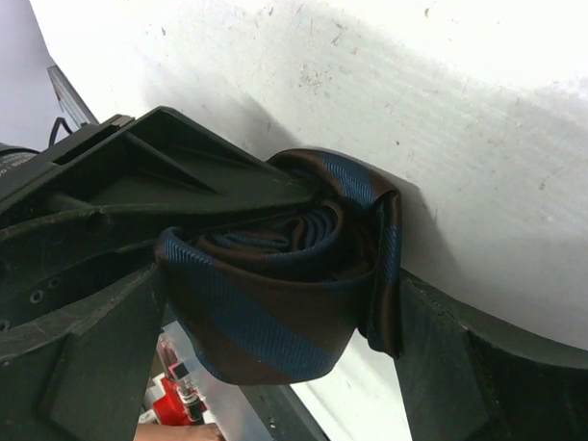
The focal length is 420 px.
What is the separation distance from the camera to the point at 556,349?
0.08 metres

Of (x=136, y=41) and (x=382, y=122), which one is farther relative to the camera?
(x=136, y=41)

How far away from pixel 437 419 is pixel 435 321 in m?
0.02

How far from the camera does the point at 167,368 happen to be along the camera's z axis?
1.03 meters

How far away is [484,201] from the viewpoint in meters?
0.12

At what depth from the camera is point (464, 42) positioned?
0.10 meters

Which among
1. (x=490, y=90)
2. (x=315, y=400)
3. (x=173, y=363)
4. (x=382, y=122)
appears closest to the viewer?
(x=490, y=90)

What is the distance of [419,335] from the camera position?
112 mm

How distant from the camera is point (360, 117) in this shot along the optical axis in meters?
0.14

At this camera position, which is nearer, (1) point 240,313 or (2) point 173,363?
(1) point 240,313

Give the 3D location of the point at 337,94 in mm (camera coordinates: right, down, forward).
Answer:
(15, -44, 146)

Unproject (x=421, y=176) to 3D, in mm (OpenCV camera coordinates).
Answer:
(39, -14, 130)

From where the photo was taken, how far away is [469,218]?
122 mm

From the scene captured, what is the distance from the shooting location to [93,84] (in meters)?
0.48

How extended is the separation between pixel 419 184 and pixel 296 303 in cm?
5.4

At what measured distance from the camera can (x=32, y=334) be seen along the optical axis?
0.08 m

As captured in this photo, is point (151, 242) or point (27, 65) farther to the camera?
point (27, 65)

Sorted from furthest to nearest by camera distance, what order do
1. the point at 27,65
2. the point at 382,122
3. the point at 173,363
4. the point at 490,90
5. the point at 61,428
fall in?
1. the point at 173,363
2. the point at 27,65
3. the point at 382,122
4. the point at 490,90
5. the point at 61,428

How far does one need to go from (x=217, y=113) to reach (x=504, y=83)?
0.545 ft

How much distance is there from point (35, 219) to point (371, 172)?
0.381ft

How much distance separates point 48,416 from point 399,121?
115 mm

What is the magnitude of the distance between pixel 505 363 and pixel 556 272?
0.157 ft

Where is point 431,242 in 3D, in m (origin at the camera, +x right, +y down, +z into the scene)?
(0.045, 0.007, 0.138)
